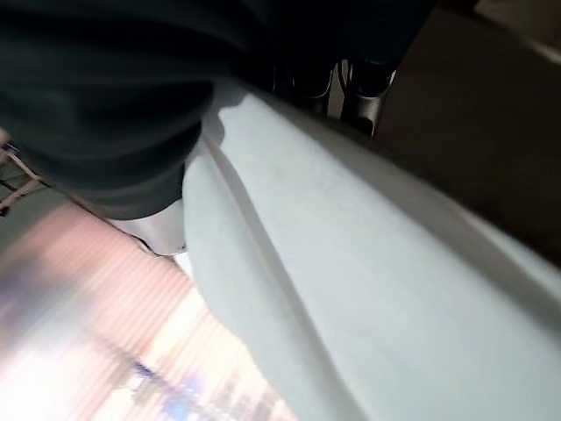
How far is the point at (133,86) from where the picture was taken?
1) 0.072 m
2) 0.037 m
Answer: 1) 0.072 m
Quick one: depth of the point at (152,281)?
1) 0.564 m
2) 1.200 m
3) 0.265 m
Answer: 2) 1.200 m
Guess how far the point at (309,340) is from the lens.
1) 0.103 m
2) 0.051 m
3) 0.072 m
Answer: 1) 0.103 m
